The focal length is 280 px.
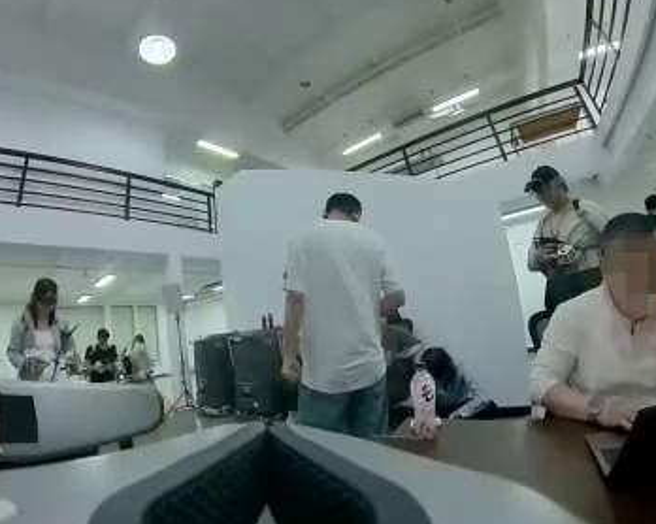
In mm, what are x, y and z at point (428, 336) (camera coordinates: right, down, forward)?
(937, 668, 2548)

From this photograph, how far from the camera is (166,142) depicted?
15.583 feet

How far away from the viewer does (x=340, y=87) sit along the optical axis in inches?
219.70

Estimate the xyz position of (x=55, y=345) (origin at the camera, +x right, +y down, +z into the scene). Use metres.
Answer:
(-1.841, 0.556, 1.362)

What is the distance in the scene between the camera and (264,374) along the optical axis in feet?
8.768

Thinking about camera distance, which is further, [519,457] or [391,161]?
[391,161]

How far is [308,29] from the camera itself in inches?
162.39

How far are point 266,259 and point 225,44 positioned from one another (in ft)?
12.408

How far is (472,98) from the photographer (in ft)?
18.105

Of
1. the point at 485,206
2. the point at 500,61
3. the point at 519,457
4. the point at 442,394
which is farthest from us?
the point at 500,61

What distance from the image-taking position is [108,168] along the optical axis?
3.461m

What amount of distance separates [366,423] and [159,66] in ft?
18.717

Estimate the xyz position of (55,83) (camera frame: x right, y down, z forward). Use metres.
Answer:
(-4.129, -2.989, 2.891)

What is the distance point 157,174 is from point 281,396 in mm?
4138

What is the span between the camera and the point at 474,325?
2.404 metres

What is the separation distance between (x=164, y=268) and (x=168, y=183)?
1418 mm

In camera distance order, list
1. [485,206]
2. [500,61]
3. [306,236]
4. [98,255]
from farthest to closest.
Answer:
1. [500,61]
2. [98,255]
3. [485,206]
4. [306,236]

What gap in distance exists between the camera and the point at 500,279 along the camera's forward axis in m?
2.372

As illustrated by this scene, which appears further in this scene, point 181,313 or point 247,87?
point 247,87

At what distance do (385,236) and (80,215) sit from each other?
12.896 feet

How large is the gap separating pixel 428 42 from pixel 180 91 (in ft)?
15.287

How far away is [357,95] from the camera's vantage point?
5689 millimetres
